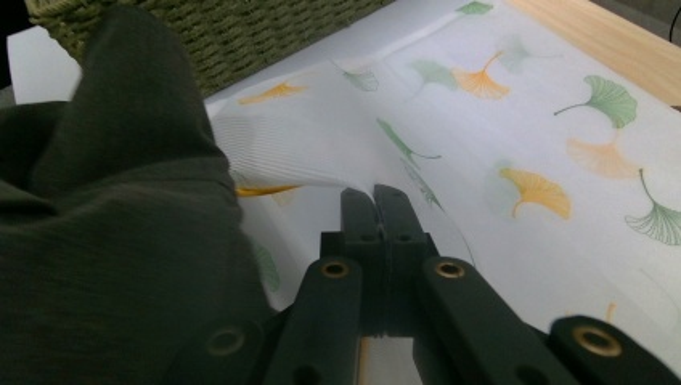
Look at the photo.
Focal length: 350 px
Find the distance between the printed cloth seen at [522, 121] and the camera. Tell me briefly.

Approximately 29.6 centimeters.

How far away from the viewer does the surface at [521, 87] sit? Tell me briefly.

31.4 centimeters or so.

Report the depth difference of the surface at [273, 61] with respect to the surface at [580, 166]. Answer in a sentence.

I'd say 9.4 centimeters.

From where this photo was taken, how far away is the surface at [490, 84]? Tell me briefly.

Maybe 31.9 centimeters.

